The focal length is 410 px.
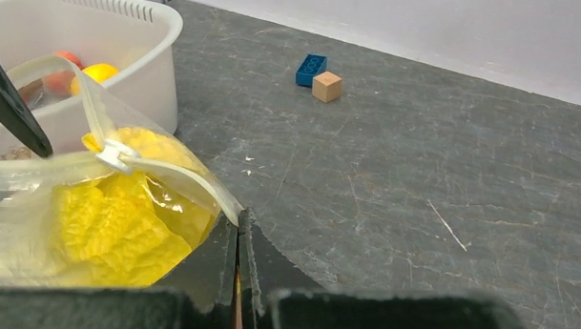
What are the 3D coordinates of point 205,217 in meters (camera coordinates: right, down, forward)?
(-0.031, 0.019, 0.146)

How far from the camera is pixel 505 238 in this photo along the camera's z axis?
42.6 cm

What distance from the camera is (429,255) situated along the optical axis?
40.8 cm

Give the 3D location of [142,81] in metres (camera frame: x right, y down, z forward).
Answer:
(-0.156, -0.088, 0.421)

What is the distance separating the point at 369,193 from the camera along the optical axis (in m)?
0.469

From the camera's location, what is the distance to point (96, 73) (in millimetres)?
534

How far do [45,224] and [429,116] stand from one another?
0.515m

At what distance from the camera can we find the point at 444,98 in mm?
612

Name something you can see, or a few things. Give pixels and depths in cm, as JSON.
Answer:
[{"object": "zipper", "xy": [12, 170], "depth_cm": 16.1}]

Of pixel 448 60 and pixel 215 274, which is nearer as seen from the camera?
pixel 215 274

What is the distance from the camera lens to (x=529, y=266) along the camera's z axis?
0.403m

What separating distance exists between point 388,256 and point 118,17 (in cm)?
44.6

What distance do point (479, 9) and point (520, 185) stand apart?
11.44 inches

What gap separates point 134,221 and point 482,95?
586 millimetres

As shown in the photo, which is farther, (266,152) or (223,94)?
(223,94)

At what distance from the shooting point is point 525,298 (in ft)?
1.239

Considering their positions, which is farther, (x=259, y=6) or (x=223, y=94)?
(x=259, y=6)

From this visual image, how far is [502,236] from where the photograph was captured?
1.406 feet
